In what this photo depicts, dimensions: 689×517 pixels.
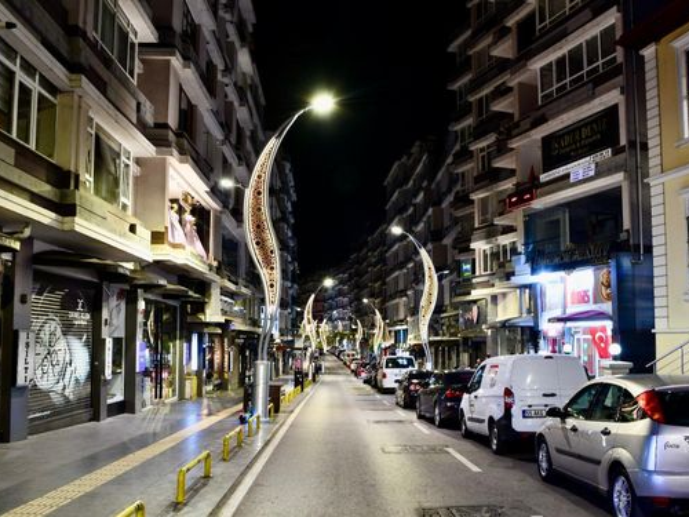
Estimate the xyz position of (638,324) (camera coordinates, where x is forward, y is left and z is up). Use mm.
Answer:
(28633, -11025, -2481)

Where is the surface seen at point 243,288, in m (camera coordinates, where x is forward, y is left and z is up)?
(43.47, 5.86, -1.75)

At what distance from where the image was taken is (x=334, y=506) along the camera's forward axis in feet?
30.6

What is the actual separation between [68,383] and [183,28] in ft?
47.3

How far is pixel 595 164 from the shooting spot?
30.7 metres

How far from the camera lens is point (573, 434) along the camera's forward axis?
10023 millimetres

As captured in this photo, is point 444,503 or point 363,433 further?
point 363,433

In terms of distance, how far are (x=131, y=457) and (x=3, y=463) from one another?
2087 mm

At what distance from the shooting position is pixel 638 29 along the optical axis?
70.4 feet

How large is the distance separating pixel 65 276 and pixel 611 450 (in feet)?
44.6

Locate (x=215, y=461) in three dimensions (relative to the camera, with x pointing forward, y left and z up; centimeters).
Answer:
(1254, 215, -338)

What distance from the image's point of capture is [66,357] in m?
18.2

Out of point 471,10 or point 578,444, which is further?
point 471,10

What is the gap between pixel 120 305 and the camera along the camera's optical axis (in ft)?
72.3

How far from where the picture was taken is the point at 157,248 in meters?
22.8

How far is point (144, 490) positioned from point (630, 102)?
83.3 ft

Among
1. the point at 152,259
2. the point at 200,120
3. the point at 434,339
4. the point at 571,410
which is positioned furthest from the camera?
the point at 434,339

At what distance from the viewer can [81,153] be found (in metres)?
16.4

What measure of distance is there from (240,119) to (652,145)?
27.8 meters

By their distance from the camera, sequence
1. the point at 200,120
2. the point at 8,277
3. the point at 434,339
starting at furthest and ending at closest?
the point at 434,339 → the point at 200,120 → the point at 8,277

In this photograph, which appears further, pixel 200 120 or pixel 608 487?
pixel 200 120

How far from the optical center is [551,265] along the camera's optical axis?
1300 inches

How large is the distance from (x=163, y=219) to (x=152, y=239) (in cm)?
68
